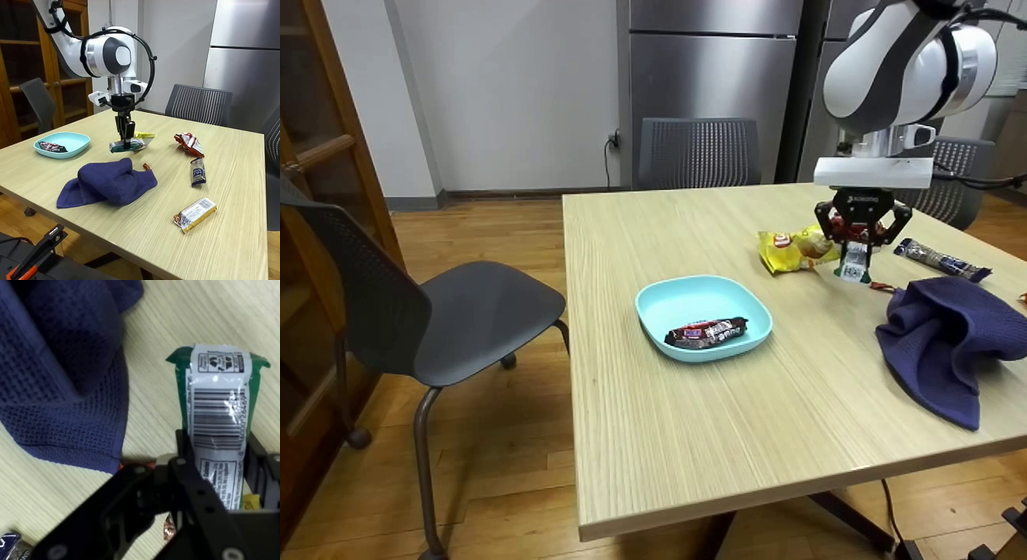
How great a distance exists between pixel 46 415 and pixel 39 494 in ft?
0.30

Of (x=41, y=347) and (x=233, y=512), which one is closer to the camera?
(x=233, y=512)

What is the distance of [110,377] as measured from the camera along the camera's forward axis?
22.3 cm

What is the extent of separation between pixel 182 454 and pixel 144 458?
0.12 meters

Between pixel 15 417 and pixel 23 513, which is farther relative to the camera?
pixel 23 513

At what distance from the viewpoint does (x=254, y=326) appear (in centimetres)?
19.8

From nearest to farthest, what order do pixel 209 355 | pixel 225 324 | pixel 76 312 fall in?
pixel 209 355 < pixel 76 312 < pixel 225 324

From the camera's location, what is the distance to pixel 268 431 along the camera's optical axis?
22.3 cm

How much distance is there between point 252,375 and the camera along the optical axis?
13.8cm

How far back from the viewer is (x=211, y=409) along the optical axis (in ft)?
0.48

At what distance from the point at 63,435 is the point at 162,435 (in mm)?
87

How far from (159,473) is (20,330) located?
99mm

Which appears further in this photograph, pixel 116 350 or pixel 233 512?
pixel 116 350

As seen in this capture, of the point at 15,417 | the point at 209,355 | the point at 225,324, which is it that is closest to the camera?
the point at 209,355

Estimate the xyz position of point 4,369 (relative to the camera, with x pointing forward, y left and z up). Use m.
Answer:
(0.156, 0.071, 0.026)

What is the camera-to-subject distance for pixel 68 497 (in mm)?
289

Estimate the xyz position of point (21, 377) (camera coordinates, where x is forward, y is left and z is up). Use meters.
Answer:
(0.158, 0.063, 0.023)

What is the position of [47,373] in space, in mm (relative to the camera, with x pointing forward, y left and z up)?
(158, 50, 25)

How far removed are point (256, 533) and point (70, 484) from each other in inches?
8.83

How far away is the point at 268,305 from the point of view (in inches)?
7.54

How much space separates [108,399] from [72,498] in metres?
0.12

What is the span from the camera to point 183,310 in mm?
204

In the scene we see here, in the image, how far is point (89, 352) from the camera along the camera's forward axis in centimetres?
18.3
